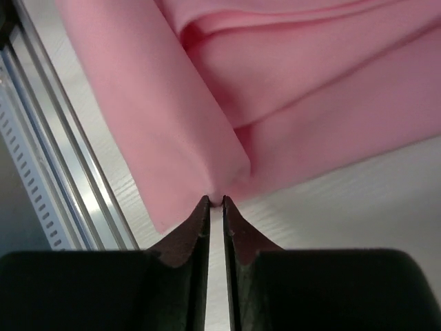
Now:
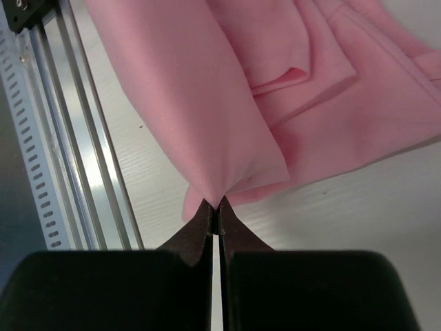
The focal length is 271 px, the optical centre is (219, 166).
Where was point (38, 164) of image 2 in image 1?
[33, 178]
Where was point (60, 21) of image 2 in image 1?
[25, 36]
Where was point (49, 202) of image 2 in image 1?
[48, 213]
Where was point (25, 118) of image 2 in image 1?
[14, 136]
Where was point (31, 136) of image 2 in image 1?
[22, 153]
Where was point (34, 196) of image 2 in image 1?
[35, 209]
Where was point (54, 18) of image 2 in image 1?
[18, 34]
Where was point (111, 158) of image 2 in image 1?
[92, 160]
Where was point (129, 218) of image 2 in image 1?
[117, 216]
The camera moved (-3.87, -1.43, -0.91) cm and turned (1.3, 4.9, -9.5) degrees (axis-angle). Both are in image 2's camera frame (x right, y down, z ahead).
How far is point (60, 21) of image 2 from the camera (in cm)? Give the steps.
Same point in image 1: (25, 36)
Lens distortion: small
Without the rotation = (25, 36) rotated by (-1.3, -4.9, 9.5) degrees = (16, 2)
Disparity in x = 16 − 60 = -44 px
Pixels from centre = 16 − 219 = -203 px
Depth = (focal length × move right − pixels from centre × move ahead) ÷ disparity = (271 × (-3.87) − (-203) × (-0.91)) ÷ (-44) = (-1048.77 − 184.73) ÷ (-44) = -1233.5 ÷ (-44) = 28.0 cm
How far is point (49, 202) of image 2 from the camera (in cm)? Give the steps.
Same point in image 1: (48, 213)
Lens distortion: small
Without the rotation = (48, 213) rotated by (-1.3, -4.9, 9.5) degrees = (7, 190)
Disparity in x = 7 − 49 = -42 px
Pixels from centre = 7 − 219 = -212 px
Depth = (focal length × move right − pixels from centre × move ahead) ÷ disparity = (271 × (-3.87) − (-212) × (-0.91)) ÷ (-42) = (-1048.77 − 192.92) ÷ (-42) = -1241.69 ÷ (-42) = 29.6 cm
